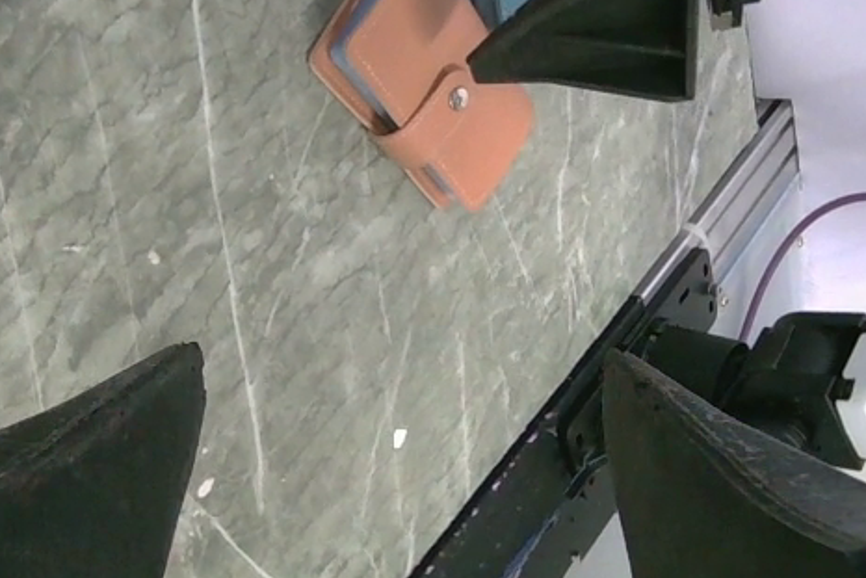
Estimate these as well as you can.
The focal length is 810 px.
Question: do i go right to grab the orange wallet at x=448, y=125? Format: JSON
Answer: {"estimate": true}

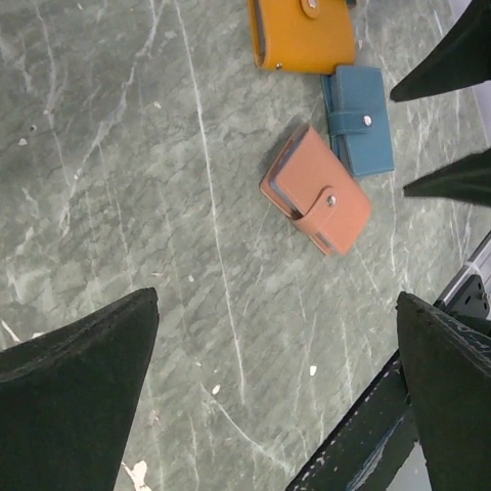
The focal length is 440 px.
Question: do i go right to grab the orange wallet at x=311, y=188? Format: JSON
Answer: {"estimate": true}

